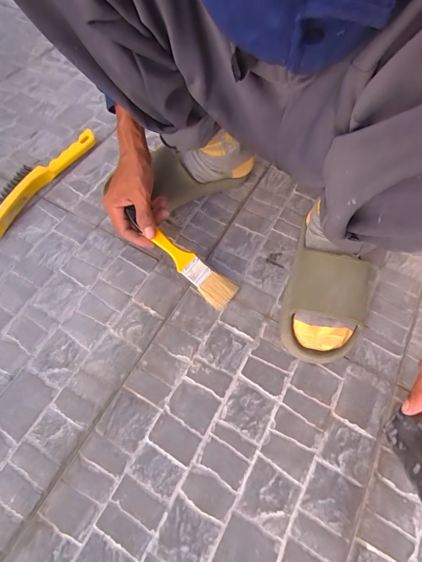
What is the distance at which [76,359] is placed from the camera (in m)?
0.436

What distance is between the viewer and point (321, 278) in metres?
0.434

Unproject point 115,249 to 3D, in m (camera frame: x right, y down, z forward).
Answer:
(-0.148, -0.049, 0.517)

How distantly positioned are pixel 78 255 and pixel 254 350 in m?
0.293

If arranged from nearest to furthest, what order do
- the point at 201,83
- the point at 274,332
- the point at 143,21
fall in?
the point at 143,21 < the point at 201,83 < the point at 274,332

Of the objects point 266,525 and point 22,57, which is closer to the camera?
point 266,525

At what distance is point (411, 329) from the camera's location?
0.483m

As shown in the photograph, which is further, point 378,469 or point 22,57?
point 22,57

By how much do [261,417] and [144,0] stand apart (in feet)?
1.409

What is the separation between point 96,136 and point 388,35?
0.588m

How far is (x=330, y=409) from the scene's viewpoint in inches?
16.83

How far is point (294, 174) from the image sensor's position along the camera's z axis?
1.456 ft

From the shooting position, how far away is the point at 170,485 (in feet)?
1.246

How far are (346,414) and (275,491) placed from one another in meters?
0.124

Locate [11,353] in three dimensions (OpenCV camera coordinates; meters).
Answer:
(-0.258, 0.093, 0.433)

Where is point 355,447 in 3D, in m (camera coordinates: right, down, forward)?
(0.168, 0.194, 0.409)

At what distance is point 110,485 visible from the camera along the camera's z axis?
1.233ft

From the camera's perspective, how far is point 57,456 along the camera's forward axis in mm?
385

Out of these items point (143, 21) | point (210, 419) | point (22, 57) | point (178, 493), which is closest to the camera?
point (143, 21)

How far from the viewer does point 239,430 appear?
16.14 inches

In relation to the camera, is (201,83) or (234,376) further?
(234,376)

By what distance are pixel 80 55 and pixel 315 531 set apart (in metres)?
0.526

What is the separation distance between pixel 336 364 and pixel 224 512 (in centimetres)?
21.9
